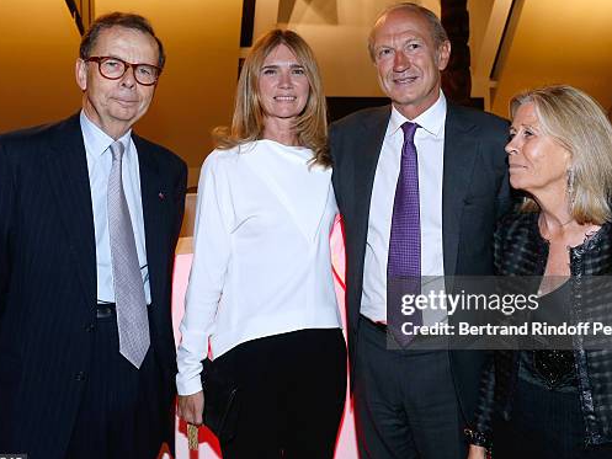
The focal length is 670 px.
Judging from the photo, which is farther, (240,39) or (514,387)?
(240,39)

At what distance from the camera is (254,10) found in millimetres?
10100

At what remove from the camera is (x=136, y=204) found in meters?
1.98

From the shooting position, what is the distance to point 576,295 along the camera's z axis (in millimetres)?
1744

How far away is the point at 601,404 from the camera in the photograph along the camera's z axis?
1658 mm

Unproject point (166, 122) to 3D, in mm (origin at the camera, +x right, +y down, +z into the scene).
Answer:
(-2091, -1611, 10065)

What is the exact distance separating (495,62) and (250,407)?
1125 centimetres

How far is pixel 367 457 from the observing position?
7.27 feet

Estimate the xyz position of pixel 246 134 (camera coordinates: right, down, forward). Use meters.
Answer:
(-0.19, -0.31, 2.17)

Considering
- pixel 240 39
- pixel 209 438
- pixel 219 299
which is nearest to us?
pixel 219 299

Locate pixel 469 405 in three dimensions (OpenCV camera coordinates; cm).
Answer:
(50, 54, 203)

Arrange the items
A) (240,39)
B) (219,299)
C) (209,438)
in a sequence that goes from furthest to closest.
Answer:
(240,39) → (209,438) → (219,299)

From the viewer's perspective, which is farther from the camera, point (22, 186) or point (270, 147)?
point (270, 147)

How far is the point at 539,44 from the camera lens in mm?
11731

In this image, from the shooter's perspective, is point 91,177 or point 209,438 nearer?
point 91,177

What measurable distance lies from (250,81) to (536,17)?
10.6 m

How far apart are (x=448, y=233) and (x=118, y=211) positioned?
988 millimetres

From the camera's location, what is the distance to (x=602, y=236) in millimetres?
1729

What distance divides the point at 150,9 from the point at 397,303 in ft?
26.0

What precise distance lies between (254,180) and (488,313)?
2.68 ft

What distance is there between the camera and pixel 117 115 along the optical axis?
1.89 metres

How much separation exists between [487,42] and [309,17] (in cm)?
313

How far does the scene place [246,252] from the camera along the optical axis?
2.02 m
